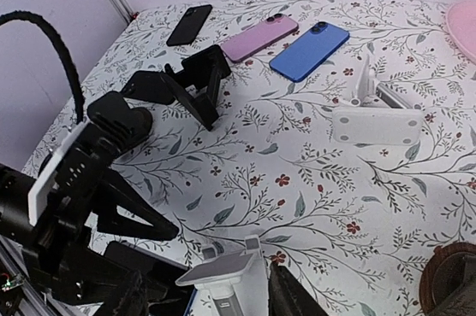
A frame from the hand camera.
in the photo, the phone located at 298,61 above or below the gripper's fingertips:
above
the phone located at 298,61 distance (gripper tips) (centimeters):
41.3
